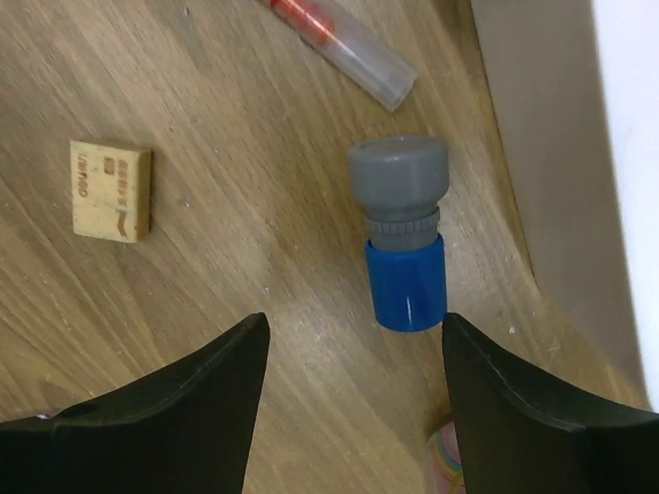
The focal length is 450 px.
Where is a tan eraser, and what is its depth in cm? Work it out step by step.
Position in the image: (111, 174)
Endpoints: (108, 238), (111, 144)
Apparent size = sqrt((111 - 108)^2 + (238 - 144)^2) = 94 px
Real size: about 3.2 cm
Distance = focal length * real size / apparent size = 450 * 3.2 / 94 = 15.3 cm
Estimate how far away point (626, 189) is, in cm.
9.3
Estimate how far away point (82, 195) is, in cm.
15.1
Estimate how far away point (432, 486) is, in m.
0.186
